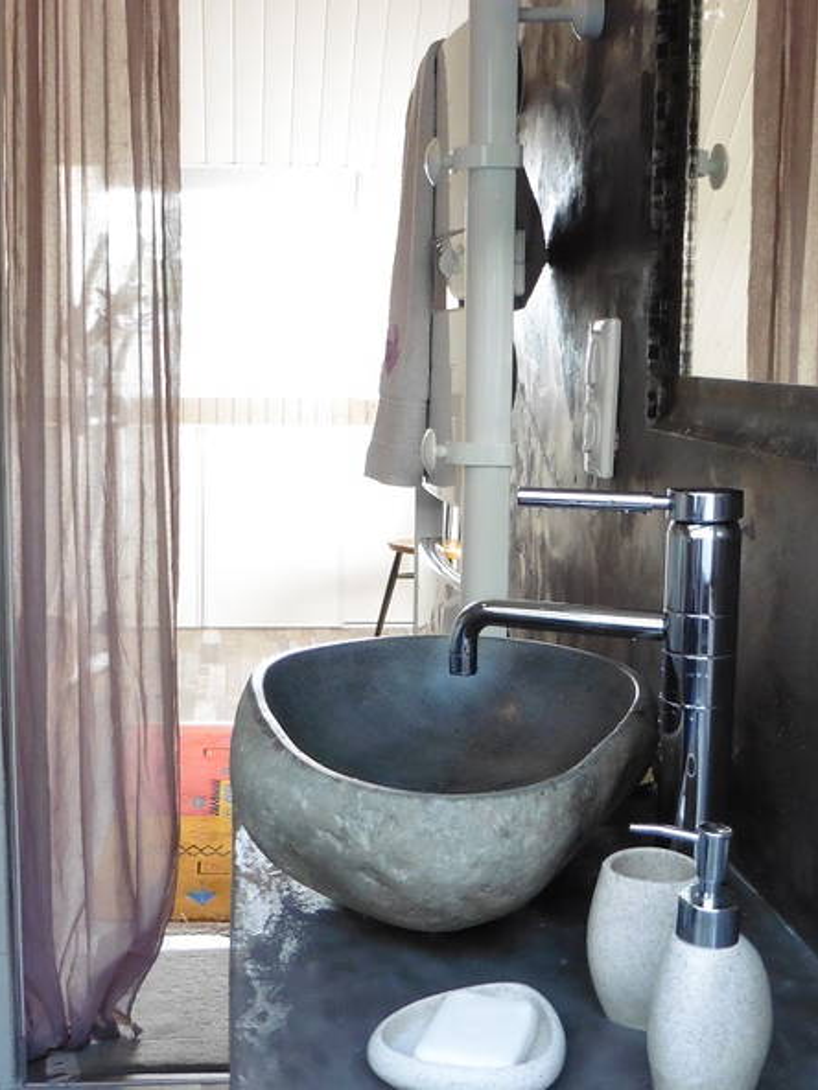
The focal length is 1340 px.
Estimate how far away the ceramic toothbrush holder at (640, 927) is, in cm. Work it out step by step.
Edges: (664, 848), (610, 1021)
Actual size: about 11.1 cm
Size in pixels = sqrt((664 - 610)^2 + (1021 - 848)^2) = 181 px
Depth = focal length * actual size / size in pixels = 1340 * 11.1 / 181 = 82.2 cm
